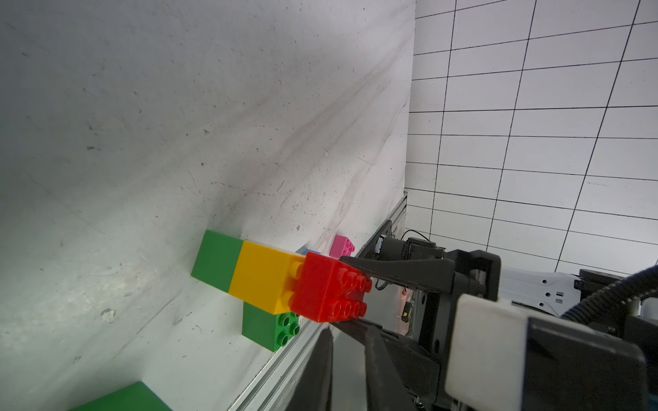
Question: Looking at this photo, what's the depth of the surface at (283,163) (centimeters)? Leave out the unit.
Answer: 22.6

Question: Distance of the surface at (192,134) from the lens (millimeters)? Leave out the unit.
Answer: 147

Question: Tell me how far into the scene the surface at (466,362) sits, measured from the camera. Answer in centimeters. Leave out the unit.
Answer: 7.6

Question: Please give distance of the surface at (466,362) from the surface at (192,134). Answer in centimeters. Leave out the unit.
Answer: 17.8

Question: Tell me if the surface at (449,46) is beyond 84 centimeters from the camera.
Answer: No.

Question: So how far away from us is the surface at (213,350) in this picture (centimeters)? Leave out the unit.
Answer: 18.3

